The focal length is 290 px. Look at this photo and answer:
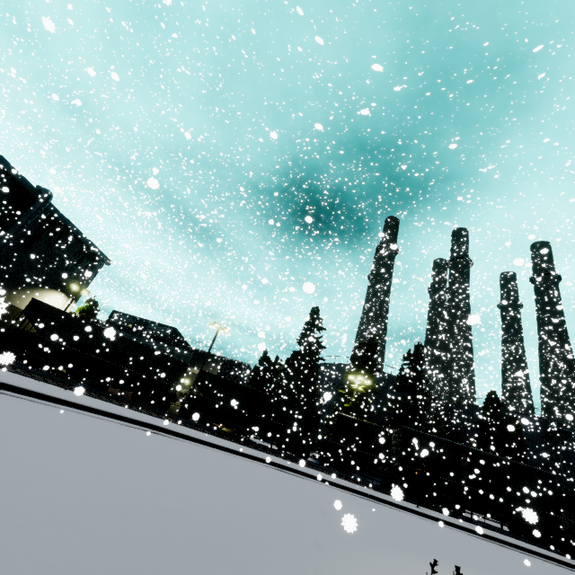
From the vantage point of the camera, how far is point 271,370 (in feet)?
162

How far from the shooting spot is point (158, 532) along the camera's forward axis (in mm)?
2986

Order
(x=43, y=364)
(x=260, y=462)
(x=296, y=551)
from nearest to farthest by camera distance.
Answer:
(x=296, y=551), (x=260, y=462), (x=43, y=364)

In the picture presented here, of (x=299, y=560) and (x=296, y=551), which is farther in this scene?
(x=296, y=551)

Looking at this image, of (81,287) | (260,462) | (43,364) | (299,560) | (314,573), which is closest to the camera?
(314,573)

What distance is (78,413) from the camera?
9.57 metres

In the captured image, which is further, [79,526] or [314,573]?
[314,573]

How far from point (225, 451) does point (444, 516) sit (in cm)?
1518

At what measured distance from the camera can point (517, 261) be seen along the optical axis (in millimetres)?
2883

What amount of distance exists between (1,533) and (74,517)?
70 cm

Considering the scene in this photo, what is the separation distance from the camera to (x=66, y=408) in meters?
9.32

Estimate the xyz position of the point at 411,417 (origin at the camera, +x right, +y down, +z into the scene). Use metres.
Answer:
(13.96, 14.56, 32.25)

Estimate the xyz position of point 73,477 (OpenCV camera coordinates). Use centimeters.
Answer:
(-275, 243, 368)

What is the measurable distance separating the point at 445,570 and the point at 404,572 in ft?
6.34

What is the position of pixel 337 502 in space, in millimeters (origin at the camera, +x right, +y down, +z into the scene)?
(1063, 4587, 6129)

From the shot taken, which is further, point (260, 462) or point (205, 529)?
point (260, 462)

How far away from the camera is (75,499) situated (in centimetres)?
308

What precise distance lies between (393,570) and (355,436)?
80.8 feet

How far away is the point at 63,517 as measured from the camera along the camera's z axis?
8.54 ft

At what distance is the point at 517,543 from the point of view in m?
15.9

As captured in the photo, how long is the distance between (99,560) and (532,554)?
2143 cm

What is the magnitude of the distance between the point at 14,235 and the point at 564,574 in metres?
44.6

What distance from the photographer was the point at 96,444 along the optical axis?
236 inches
